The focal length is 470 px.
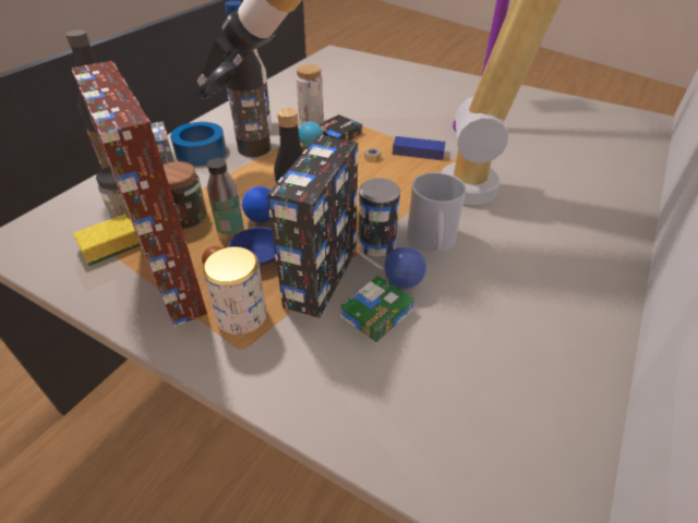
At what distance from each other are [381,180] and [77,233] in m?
0.517

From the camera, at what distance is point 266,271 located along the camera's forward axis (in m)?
0.782

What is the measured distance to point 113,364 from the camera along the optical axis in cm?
137.9

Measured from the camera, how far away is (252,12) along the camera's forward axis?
0.716m

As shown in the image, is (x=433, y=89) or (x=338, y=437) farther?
(x=433, y=89)

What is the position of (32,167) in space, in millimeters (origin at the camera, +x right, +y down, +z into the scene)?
(-657, -196, 981)

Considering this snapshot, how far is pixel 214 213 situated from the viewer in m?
0.805

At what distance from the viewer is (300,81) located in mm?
1069

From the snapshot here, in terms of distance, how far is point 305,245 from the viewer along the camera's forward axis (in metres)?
0.617

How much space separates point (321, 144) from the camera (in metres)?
0.673

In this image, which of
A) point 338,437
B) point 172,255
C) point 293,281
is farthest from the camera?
point 293,281

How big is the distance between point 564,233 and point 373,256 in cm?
35.7

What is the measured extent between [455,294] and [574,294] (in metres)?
0.188

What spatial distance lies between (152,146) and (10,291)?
757mm

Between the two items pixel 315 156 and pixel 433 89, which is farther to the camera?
pixel 433 89

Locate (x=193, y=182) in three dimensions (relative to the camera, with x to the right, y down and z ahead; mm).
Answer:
(-271, -138, 825)

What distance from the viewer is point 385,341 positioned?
678 mm

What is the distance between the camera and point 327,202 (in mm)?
614

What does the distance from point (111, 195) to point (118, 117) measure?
345 mm

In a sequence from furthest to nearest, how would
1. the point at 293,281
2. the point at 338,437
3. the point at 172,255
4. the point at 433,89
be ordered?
the point at 433,89 > the point at 293,281 > the point at 172,255 > the point at 338,437

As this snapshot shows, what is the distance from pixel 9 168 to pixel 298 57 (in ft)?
3.296

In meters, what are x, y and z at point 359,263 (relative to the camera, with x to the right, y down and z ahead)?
(0.018, 0.003, 0.799)
